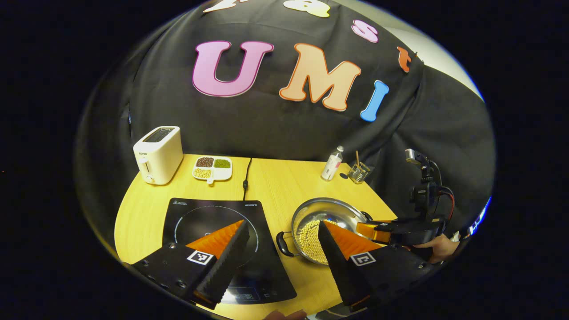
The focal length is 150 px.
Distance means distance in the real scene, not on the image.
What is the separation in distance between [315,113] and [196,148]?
1.914 ft

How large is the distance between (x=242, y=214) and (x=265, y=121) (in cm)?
42.5

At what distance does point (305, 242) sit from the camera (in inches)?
12.67

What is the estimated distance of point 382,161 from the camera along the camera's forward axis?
0.90 m

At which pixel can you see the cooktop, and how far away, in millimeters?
(209, 218), 294 millimeters

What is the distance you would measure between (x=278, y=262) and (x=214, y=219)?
0.19 metres

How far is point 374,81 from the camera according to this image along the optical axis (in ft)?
1.65

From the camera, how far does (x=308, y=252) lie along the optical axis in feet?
0.95

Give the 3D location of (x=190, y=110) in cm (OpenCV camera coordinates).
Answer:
(-39.0, -24.4, 46.2)

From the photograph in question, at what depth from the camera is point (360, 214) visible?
0.37m

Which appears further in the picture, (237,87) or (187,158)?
(187,158)

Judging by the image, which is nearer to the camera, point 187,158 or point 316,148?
point 187,158

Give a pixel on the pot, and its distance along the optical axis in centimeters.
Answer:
[340, 204], 40.1 centimeters

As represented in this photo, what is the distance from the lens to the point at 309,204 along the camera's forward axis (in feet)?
1.25

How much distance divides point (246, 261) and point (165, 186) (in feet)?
1.31

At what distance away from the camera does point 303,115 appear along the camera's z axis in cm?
58.9

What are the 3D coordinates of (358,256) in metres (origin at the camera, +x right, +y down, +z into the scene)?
(0.048, 0.070, 0.062)

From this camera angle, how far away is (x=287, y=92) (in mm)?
501
